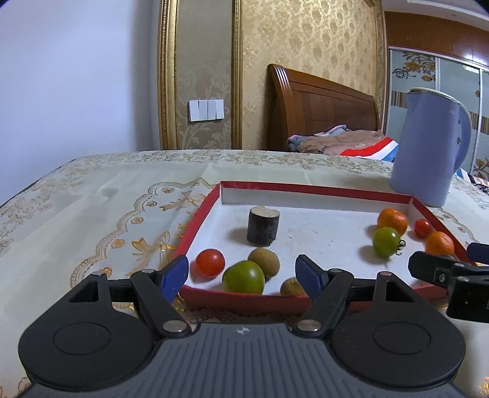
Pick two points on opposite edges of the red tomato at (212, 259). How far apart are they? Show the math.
Physical size ≈ 2.8 cm
Opposite edges: (198, 274), (220, 252)
Size in the image = √((220 - 198)² + (274 - 252)²) = 31 px
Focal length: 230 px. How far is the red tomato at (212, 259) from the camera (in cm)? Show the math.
Depth = focal length × physical size / size in the image = 230 × 2.8 / 31 = 20.8 cm
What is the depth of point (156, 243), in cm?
24.6
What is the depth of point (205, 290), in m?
0.150
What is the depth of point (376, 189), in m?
0.407
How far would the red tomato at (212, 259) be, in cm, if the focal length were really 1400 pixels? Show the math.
Depth = focal length × physical size / size in the image = 1400 × 2.8 / 31 = 126.5 cm
